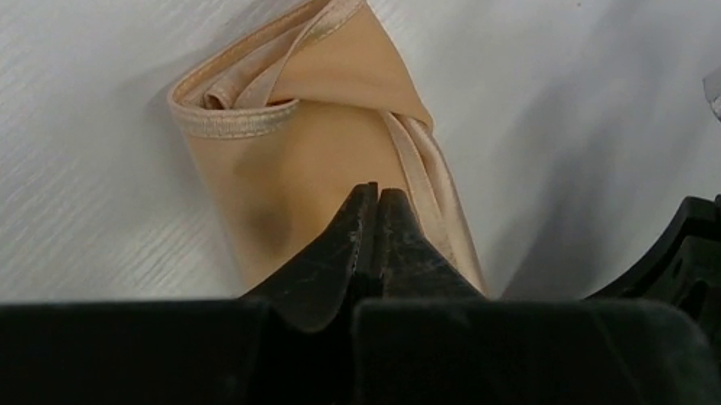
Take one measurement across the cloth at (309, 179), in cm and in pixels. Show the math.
Actual span: about 6.8 cm
Edges: (223, 217), (432, 127)
Span in the image = sqrt((432 - 223)^2 + (217 - 127)^2) = 228 px
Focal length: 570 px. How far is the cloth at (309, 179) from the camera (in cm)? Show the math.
Depth = focal length * actual span / span in the image = 570 * 6.8 / 228 = 17.0 cm
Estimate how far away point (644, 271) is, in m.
0.213
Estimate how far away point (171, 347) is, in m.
0.033
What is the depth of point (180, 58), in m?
0.171
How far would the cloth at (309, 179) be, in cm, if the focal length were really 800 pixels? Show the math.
Depth = focal length * actual span / span in the image = 800 * 6.8 / 228 = 23.9 cm
